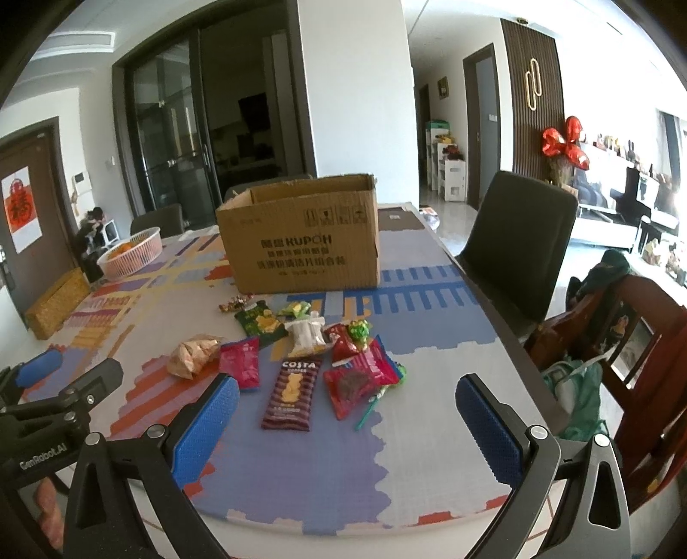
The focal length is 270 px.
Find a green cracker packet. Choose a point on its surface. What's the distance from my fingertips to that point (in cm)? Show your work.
Where the fingertips would meet: pixel (349, 368), depth ≈ 12.9 cm
Green cracker packet: pixel (258, 321), depth ≈ 34.3 cm
Ahead = object depth − fingertip depth = 34.3 − 12.9 = 21.4 cm
Right of the fingertips ≈ -12.1 cm
Down from the fingertips ≈ -0.2 cm
Distance = √(ahead² + right² + down²) = √(21.4² + (-12.1)² + (-0.2)²) = 24.6 cm
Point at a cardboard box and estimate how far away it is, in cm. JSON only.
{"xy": [304, 235], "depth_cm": 35.2}
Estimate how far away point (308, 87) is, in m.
1.125
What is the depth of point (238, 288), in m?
0.413
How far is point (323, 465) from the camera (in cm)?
18.8
